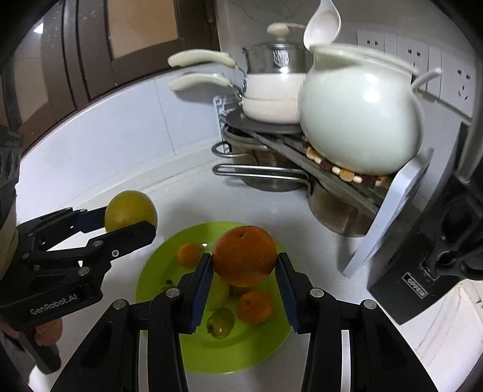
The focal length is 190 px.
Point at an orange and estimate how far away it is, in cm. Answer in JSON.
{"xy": [245, 251], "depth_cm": 10.4}
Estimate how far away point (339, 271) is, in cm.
22.9
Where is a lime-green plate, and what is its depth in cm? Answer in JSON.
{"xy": [249, 345], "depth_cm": 16.4}
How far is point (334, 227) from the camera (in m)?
0.271
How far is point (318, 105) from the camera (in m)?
0.147
